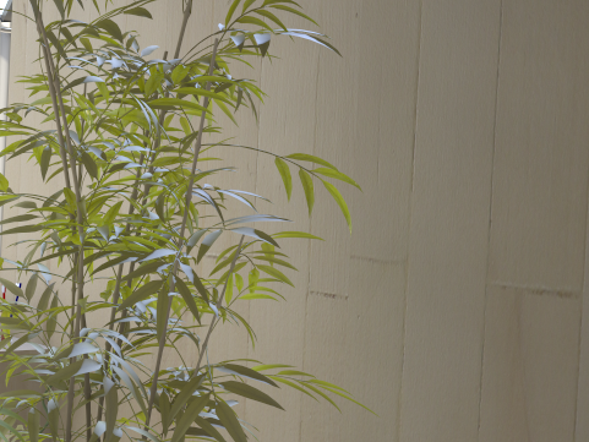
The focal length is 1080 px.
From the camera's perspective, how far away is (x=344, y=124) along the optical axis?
218 centimetres

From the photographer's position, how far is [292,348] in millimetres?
2278

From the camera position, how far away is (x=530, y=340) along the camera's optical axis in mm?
1849

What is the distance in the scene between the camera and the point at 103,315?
282 centimetres

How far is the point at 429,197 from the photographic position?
2.02m

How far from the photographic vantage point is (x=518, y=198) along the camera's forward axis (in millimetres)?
1874

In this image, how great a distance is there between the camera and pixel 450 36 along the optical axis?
1991mm

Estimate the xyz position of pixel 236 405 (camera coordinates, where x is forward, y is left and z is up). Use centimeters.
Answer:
(240, 13, -41)

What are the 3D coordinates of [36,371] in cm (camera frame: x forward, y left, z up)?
(187, 45, -27)

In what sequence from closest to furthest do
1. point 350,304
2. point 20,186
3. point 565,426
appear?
point 565,426 < point 350,304 < point 20,186

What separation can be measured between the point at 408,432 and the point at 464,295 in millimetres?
287

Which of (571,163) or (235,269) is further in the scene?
(235,269)

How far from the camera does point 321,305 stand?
2216 millimetres

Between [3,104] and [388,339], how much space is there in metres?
1.73

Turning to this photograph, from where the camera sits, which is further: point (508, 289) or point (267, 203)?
point (267, 203)

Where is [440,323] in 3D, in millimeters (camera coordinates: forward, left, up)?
(1991, -258, -185)

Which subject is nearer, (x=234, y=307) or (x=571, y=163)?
(x=571, y=163)

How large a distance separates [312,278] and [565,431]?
0.63m

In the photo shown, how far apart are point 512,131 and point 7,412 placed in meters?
0.96

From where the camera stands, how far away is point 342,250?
2177 millimetres

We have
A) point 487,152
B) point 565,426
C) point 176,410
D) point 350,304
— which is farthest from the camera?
point 350,304

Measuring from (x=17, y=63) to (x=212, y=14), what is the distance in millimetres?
961

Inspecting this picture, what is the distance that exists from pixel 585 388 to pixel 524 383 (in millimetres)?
113
